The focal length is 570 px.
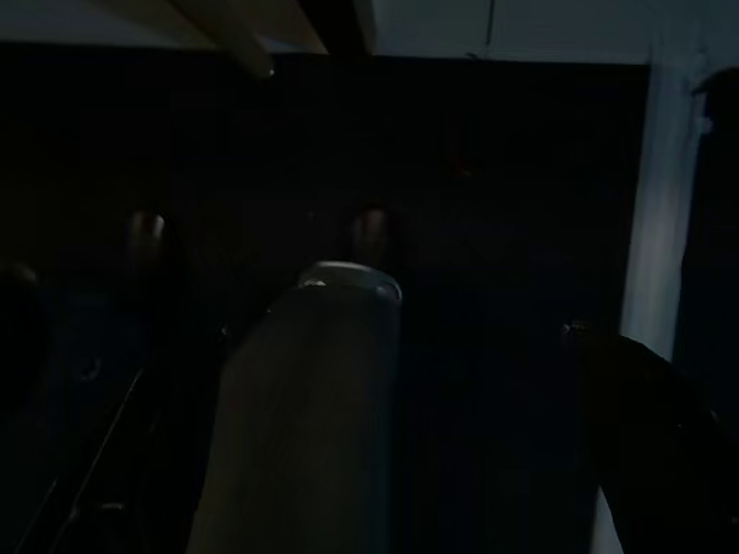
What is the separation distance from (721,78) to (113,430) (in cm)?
70.9

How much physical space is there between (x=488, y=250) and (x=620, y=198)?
0.153 metres

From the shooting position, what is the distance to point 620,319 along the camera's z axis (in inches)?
25.13

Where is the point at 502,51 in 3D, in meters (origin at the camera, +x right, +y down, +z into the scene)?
(0.144, -0.245, 0.612)

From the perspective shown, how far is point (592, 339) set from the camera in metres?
0.105

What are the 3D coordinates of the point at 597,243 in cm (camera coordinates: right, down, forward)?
(24.9, -3.6, 62.7)

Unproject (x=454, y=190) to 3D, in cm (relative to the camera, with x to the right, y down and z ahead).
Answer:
(9.3, -9.5, 62.3)

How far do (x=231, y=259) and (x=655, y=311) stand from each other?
47.6cm

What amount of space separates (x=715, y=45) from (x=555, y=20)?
0.553 feet

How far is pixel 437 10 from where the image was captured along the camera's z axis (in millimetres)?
608

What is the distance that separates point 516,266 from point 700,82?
0.274 m

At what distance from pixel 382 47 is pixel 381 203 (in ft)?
0.558

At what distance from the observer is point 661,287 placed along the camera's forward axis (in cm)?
63.3

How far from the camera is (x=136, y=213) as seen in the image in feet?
2.089

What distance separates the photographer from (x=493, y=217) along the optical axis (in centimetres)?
62.7

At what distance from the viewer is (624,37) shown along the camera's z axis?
60.5 centimetres

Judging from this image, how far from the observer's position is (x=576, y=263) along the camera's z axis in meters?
0.629

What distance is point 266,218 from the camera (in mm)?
632
